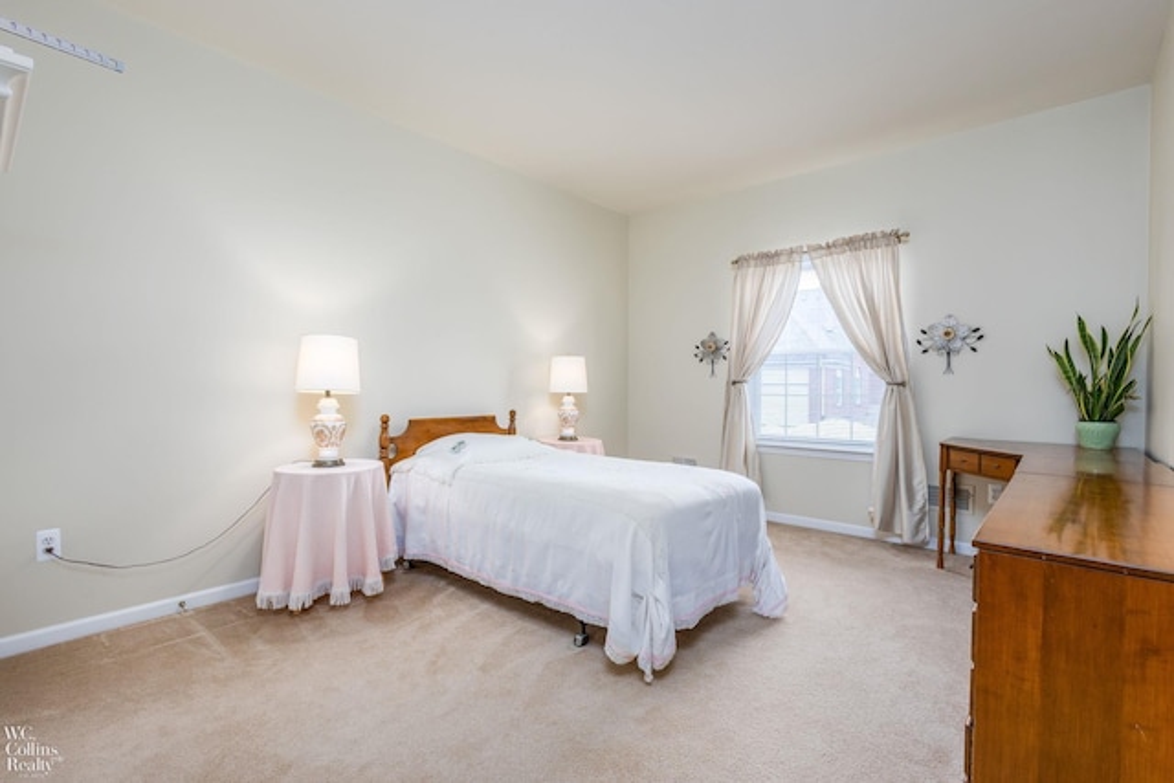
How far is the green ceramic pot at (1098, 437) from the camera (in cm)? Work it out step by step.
Opposite edges: (1075, 432), (1119, 433)
True size ~ 22.2 cm
Apparent size = sqrt((1119 - 1075)**2 + (433 - 432)**2) = 44 px
Focal length ~ 550 px
Depth = focal length * true size / apparent size = 550 * 22.2 / 44 = 277.5 cm
